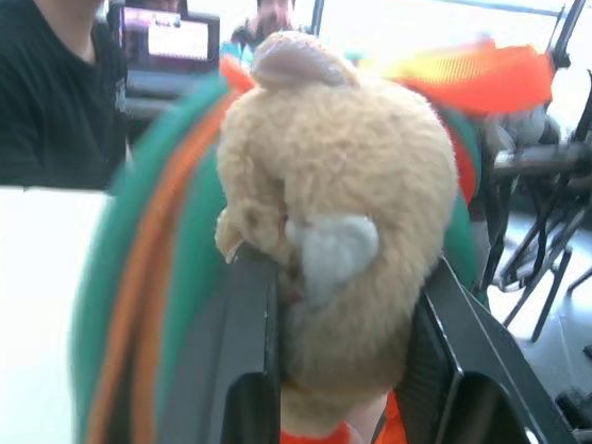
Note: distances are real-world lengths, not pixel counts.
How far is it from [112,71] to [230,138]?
0.908 meters

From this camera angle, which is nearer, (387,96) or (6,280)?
(387,96)

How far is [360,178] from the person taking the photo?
0.231 ft

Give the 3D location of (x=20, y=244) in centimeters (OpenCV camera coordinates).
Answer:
(-28.9, 2.4, 42.5)

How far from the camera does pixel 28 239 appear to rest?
0.436 metres

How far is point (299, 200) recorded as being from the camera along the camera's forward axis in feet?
0.245

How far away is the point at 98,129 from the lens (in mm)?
833

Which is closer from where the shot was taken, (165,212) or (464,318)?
(464,318)

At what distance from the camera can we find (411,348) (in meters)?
0.072

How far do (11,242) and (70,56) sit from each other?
482mm

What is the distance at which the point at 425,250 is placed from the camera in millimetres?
70

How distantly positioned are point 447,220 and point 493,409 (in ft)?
0.100

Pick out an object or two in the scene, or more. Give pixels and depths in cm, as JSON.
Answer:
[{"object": "toy", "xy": [342, 192], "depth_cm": 7.1}]

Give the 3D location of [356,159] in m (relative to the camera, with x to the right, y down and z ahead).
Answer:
(0.010, -0.011, 0.071)

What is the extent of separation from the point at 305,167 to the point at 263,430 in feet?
0.140

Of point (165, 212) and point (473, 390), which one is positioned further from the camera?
point (165, 212)

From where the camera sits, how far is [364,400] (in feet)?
0.250

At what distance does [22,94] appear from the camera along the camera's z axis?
2.170 ft
